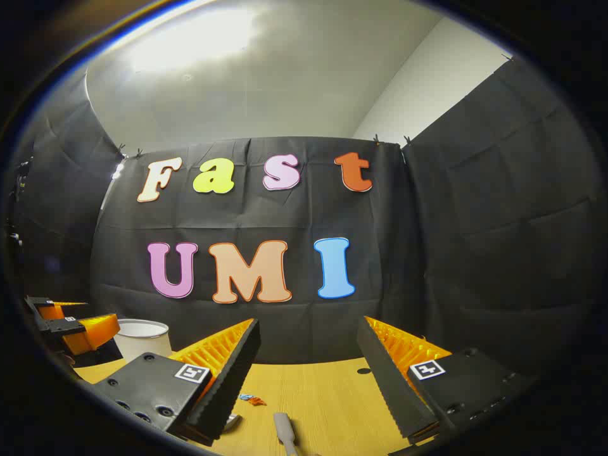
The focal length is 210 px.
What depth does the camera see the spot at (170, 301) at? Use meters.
Its depth is about 0.734 m.
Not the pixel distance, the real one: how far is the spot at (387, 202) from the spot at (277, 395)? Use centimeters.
Around 95.8 cm.
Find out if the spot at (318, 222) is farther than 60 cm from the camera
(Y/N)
Y.
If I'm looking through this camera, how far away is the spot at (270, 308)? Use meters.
Around 0.755 m.
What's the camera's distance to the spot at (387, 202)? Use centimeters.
Roughly 89.5 cm.
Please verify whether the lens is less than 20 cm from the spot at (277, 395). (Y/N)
N.
